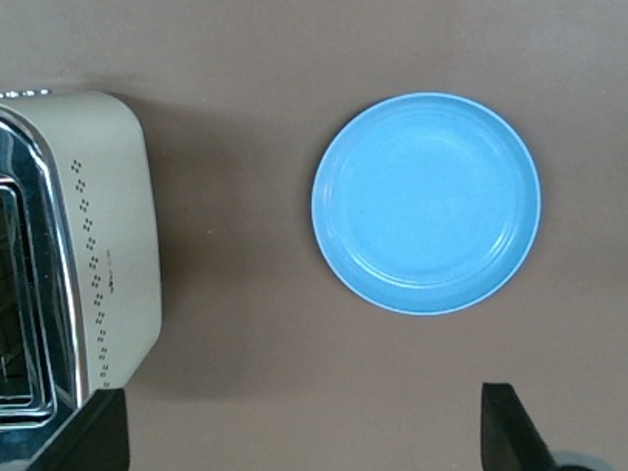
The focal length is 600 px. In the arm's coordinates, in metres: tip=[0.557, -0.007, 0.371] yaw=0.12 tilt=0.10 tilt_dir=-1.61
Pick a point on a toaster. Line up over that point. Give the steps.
Toaster: at (23, 186)
Going straight down, the gripper lands at: (340, 165)
Error right in the image ≈ -0.184 m
Error up in the image ≈ 0.022 m, after correcting for the viewing angle (in raw pixels, the point is below the landing spot)
Image right, in the arm's axes = (cos(yaw), sin(yaw)) = (cos(0.12), sin(0.12)) = (0.993, 0.120)
Image up, in the arm's axes = (-sin(yaw), cos(yaw)) = (-0.120, 0.993)
Move = error right * image right + error up * image up = -0.184 * (0.993, 0.120) + 0.022 * (-0.120, 0.993) = (-0.185, 0.000) m
New position = tip + move = (0.557, -0.007) + (-0.185, 0.000) = (0.372, -0.007) m
Distance to move = sqrt((-0.185)^2 + 0.000^2) = 0.185 m
Lined up before moving (within 0.02 m)? 0.185 >= 0.02, so no
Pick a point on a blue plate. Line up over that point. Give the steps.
Blue plate: at (425, 209)
Going straight down, the gripper lands at: (340, 165)
Error right in the image ≈ 0.074 m
Error up in the image ≈ -0.042 m
Image right, in the arm's axes = (cos(yaw), sin(yaw)) = (cos(0.12), sin(0.12)) = (0.993, 0.120)
Image up, in the arm's axes = (-sin(yaw), cos(yaw)) = (-0.120, 0.993)
Move = error right * image right + error up * image up = 0.074 * (0.993, 0.120) + (-0.042) * (-0.120, 0.993) = (0.079, -0.033) m
New position = tip + move = (0.557, -0.007) + (0.079, -0.033) = (0.636, -0.040) m
Distance to move = sqrt(0.079^2 + (-0.033)^2) = 0.086 m
Lined up before moving (within 0.02 m)? 0.086 >= 0.02, so no
